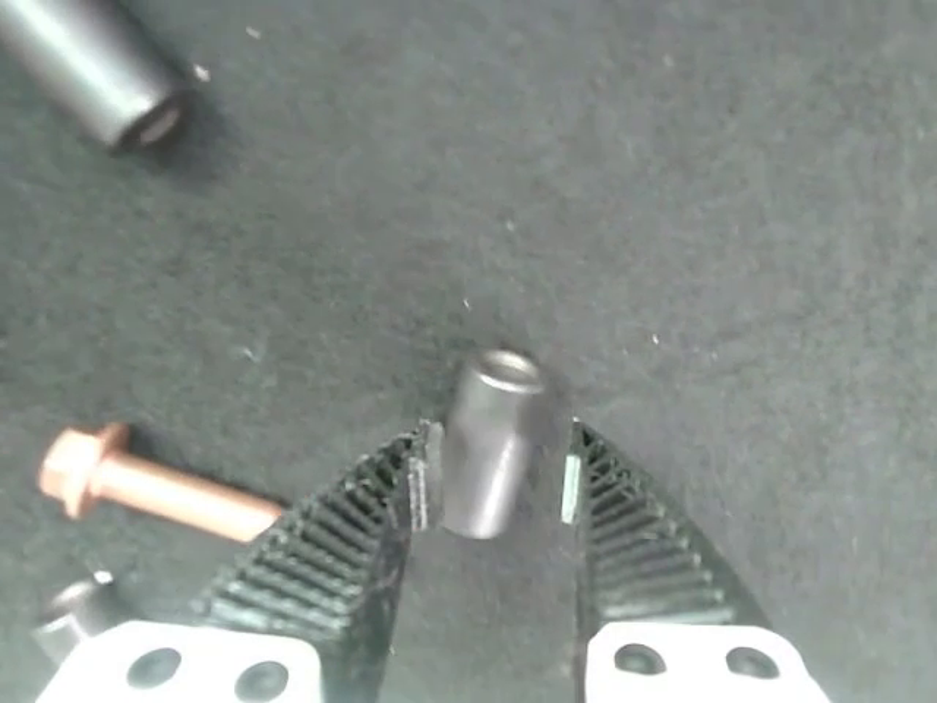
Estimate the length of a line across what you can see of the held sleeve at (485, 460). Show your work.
Real size ≈ 3.8 cm
Opposite edges: (463, 534), (519, 354)
Size in pixels = √((519 - 463)² + (534 - 354)²) = 189 px
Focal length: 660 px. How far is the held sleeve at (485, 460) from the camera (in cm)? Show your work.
Distance from the camera = focal length · real size / size in pixels = 660 · 3.8 / 189 = 13.3 cm
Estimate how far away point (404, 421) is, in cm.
14.6
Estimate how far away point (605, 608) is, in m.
0.08
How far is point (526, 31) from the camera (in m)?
0.12
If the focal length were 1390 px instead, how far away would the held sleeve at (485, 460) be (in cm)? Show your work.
Distance from the camera = focal length · real size / size in pixels = 1390 · 3.8 / 189 = 27.9 cm
